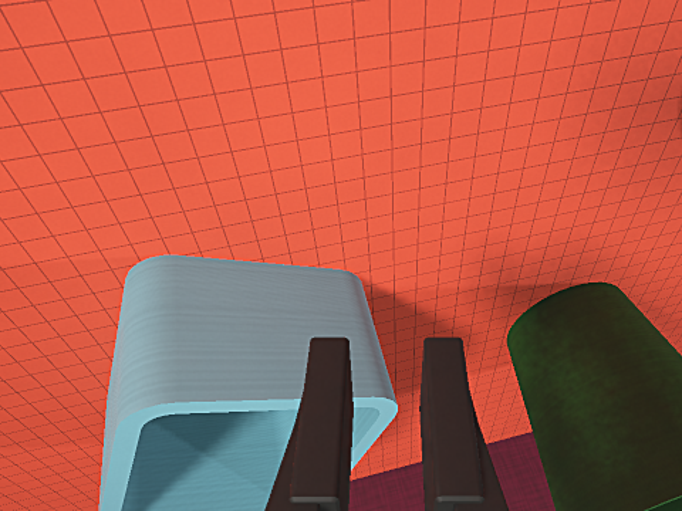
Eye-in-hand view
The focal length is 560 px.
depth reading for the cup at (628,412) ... 20.5 cm
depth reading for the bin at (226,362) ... 16.6 cm
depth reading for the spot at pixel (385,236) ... 20.1 cm
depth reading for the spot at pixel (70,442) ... 26.2 cm
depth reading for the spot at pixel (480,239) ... 21.3 cm
